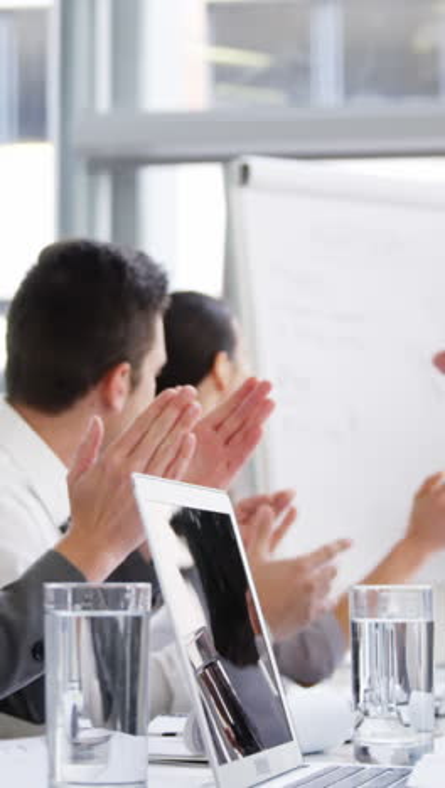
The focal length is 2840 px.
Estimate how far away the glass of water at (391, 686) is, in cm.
223.5
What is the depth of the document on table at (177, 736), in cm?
234.6
